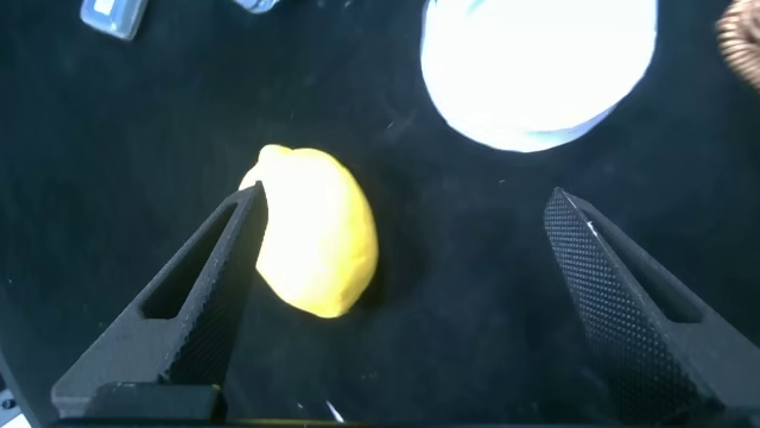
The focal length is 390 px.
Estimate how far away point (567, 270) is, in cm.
10.9
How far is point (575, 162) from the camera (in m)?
0.190
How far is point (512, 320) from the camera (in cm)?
19.4
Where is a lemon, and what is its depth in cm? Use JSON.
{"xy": [316, 247], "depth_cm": 16.3}
